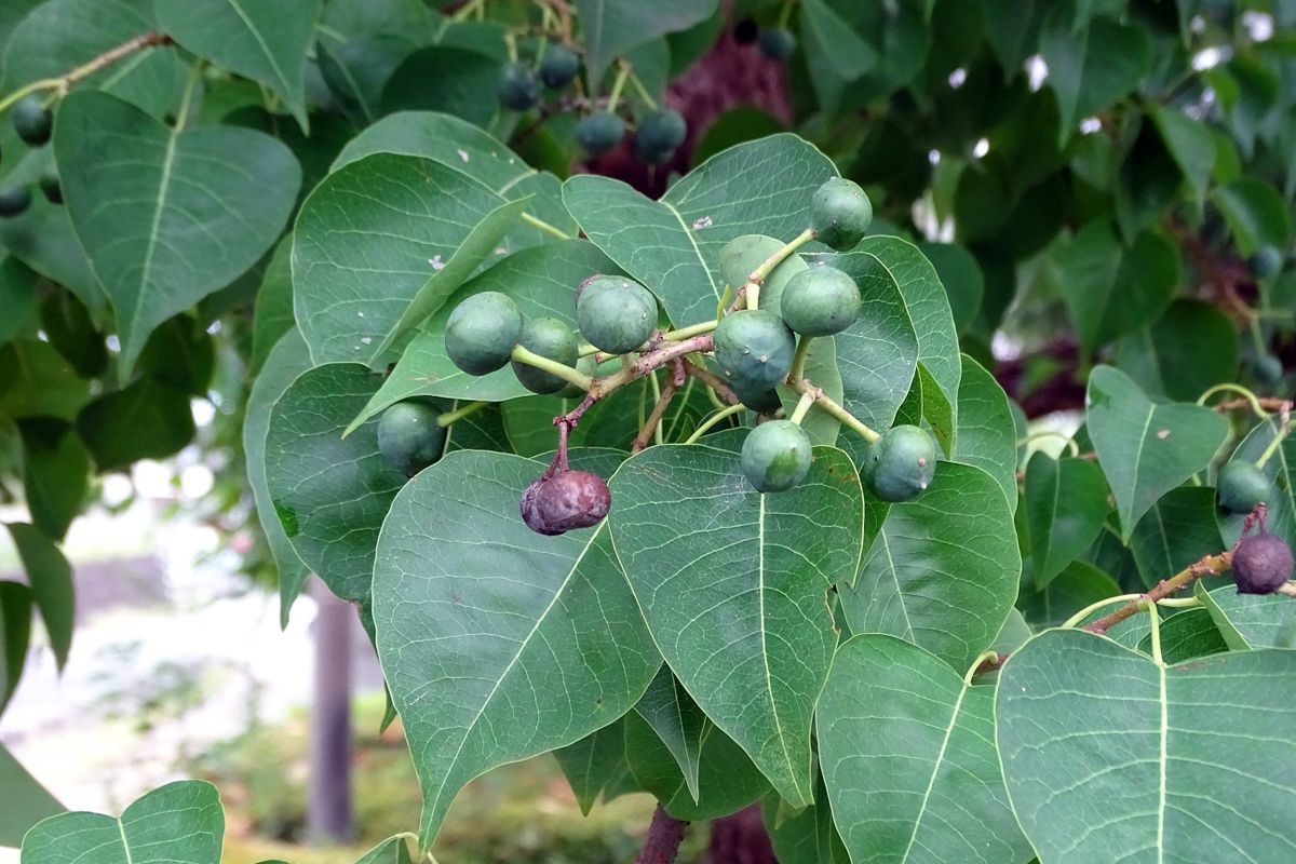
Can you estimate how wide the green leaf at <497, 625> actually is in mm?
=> For the green leaf at <497, 625>, the width is 41 mm.
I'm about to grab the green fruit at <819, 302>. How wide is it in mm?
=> From the image, the width of the green fruit at <819, 302> is estimated at 12 mm.
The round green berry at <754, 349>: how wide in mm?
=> The width of the round green berry at <754, 349> is 13 mm.
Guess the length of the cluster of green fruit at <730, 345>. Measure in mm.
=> Lengthwise, the cluster of green fruit at <730, 345> comes in at around 82 mm.
